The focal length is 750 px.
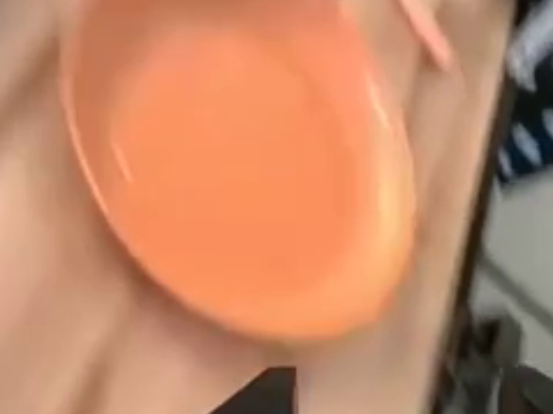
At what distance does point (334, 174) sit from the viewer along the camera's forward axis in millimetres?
520

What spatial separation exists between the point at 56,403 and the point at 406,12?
43.9 cm

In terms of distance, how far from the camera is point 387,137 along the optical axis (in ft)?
1.731

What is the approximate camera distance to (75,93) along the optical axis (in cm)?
39.5

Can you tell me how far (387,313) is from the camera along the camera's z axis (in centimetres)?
50.9

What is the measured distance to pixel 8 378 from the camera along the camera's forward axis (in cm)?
34.4

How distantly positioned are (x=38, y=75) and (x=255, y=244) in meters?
0.153

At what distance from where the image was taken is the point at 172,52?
1.538 ft

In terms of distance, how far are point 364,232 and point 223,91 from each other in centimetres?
12.9

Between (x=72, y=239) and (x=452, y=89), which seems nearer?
(x=72, y=239)

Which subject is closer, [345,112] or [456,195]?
[345,112]

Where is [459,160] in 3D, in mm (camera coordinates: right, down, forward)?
(154, -38, 625)

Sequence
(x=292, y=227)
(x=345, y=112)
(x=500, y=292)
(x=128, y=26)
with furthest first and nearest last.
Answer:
(x=500, y=292)
(x=345, y=112)
(x=292, y=227)
(x=128, y=26)

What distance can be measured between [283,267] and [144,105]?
0.414ft

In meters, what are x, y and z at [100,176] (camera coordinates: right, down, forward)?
(-0.091, -0.015, 0.401)

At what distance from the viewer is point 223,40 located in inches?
19.54

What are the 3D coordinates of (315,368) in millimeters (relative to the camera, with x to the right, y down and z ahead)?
(25, 100, 456)

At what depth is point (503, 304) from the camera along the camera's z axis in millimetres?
2154

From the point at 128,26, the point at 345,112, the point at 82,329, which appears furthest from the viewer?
the point at 345,112

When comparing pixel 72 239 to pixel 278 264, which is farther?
pixel 278 264

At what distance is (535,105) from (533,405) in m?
0.840

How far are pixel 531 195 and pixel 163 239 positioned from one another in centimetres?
220.5

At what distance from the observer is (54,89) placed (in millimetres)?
411
